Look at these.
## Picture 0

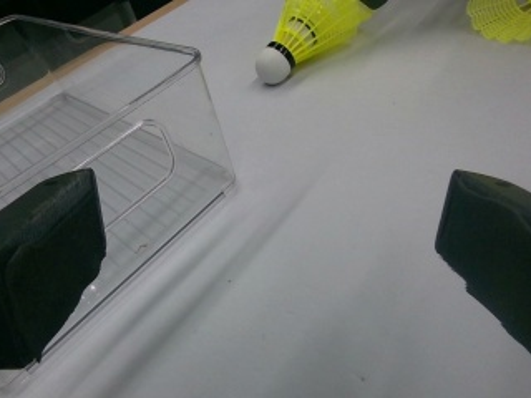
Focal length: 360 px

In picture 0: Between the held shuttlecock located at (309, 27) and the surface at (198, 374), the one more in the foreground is the surface at (198, 374).
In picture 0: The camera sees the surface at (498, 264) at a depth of 0.08 m.
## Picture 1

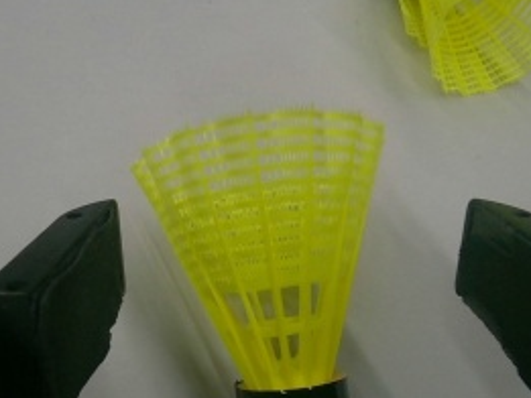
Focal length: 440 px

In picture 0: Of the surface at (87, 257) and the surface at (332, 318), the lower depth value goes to the surface at (87, 257).
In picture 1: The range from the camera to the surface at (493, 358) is 0.13 m.
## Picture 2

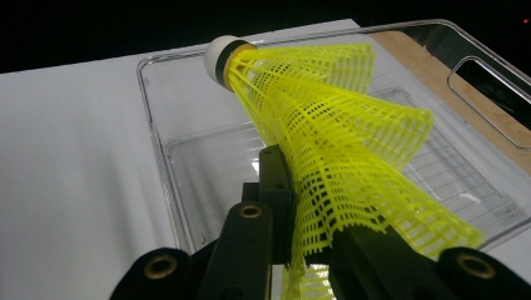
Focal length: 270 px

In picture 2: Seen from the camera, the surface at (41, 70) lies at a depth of 0.24 m.
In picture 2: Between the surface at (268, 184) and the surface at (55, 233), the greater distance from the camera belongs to the surface at (55, 233).
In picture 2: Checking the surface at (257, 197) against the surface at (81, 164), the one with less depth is the surface at (257, 197).
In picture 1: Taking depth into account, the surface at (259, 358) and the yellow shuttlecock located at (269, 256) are 0.02 m apart.
